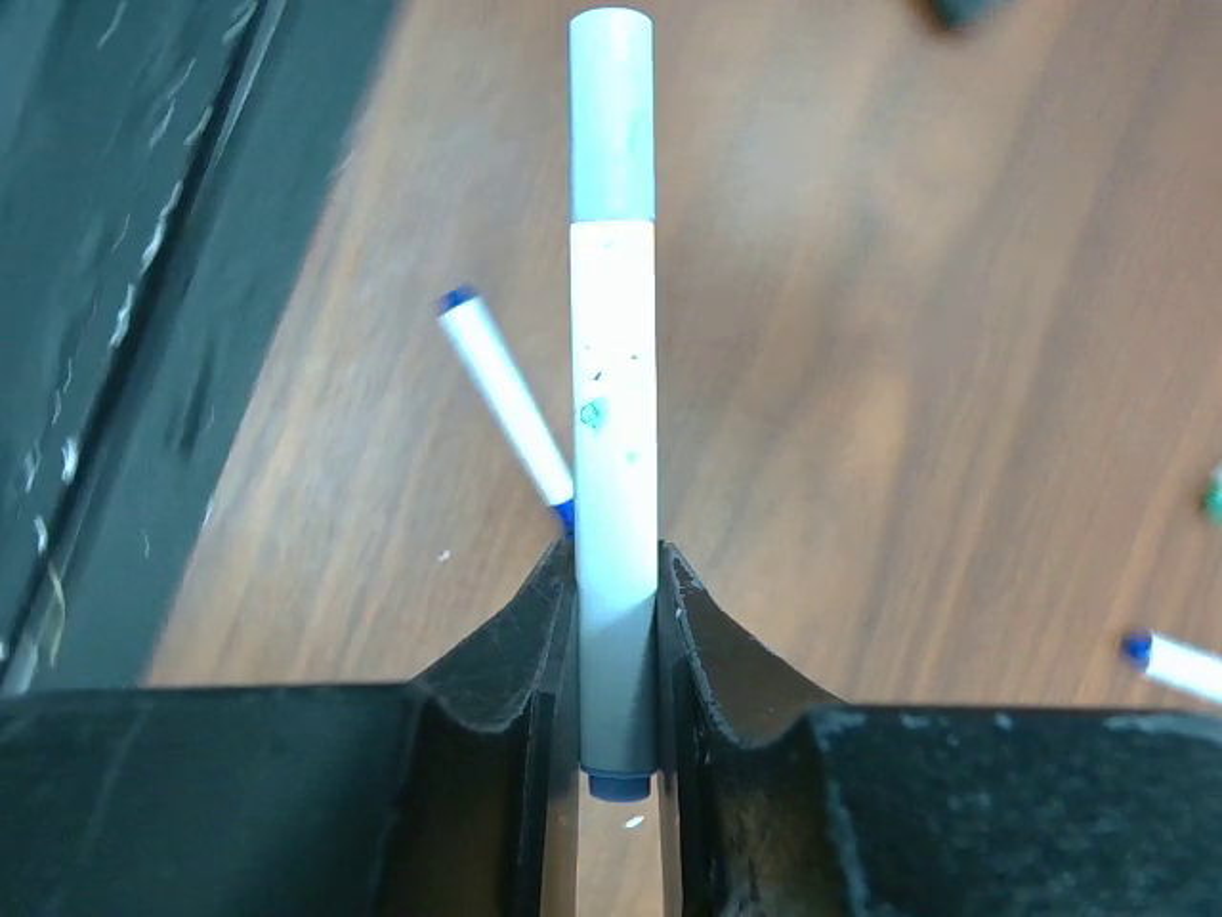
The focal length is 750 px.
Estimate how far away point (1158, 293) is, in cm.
26.8
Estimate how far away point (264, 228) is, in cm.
21.9
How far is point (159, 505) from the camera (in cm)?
22.1
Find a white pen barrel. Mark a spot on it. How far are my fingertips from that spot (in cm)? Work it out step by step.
Where the fingertips would meet: at (619, 561), depth: about 14.9 cm
White pen barrel: at (608, 39), depth: about 10.7 cm
Forward = object depth - fingertip depth = 10.7 - 14.9 = -4.2 cm
Right of the fingertips: about -0.1 cm
Down from the fingertips: about -8.0 cm
Total distance = sqrt(forward^2 + right^2 + down^2) = sqrt((-4.2)^2 + (-0.1)^2 + (-8.0)^2) = 9.0 cm
